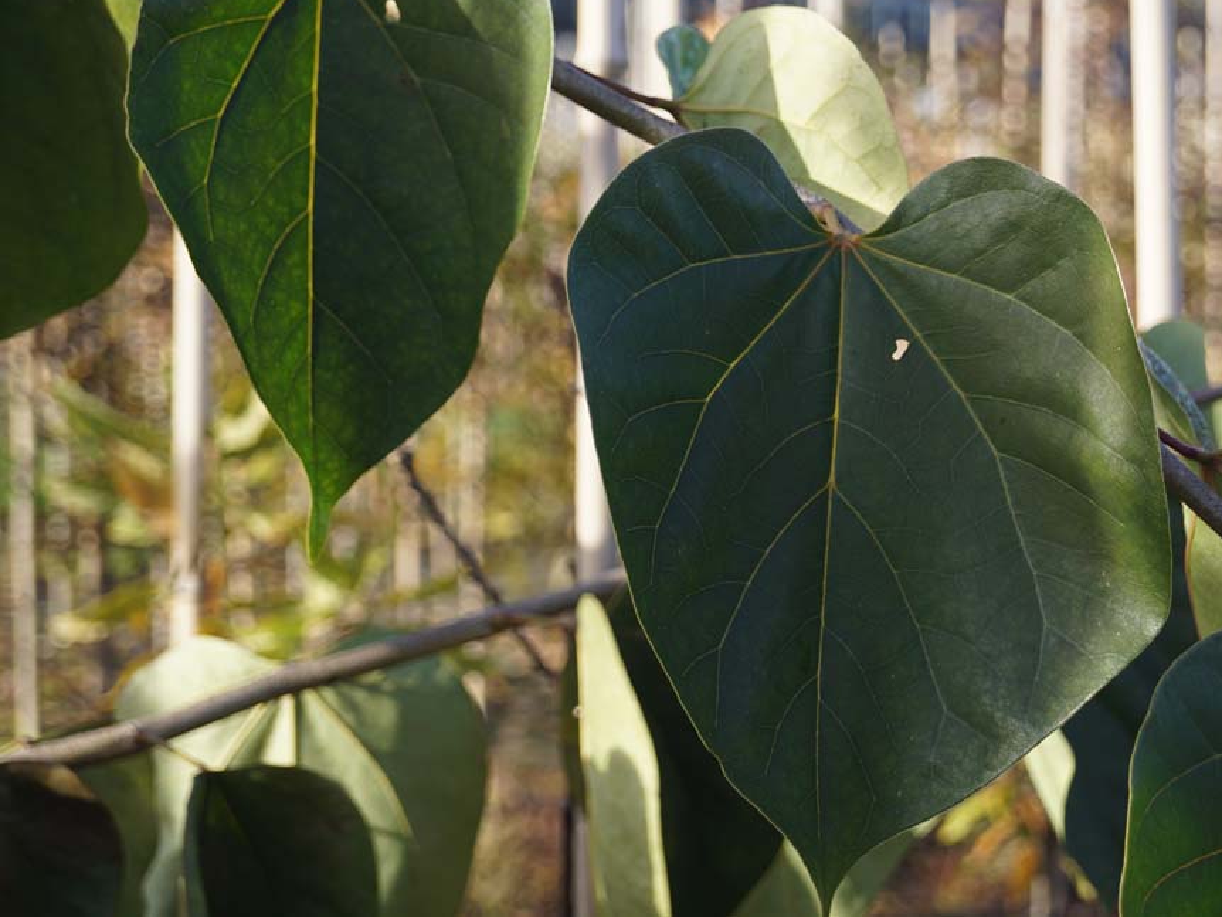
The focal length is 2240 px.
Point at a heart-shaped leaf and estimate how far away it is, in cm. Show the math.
Position in the image: (868, 478)
Opposite edges: (752, 138), (970, 791)
Apparent size = √((970 - 752)² + (791 - 138)²) = 688 px
Actual size ≈ 9.7 cm
Depth = focal length · actual size / apparent size = 2240 · 9.7 / 688 = 31.6 cm
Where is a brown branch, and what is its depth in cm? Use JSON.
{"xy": [1174, 469], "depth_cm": 33.9}
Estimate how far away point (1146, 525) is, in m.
0.31
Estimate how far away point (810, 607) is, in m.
0.31
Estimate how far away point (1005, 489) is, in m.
0.32
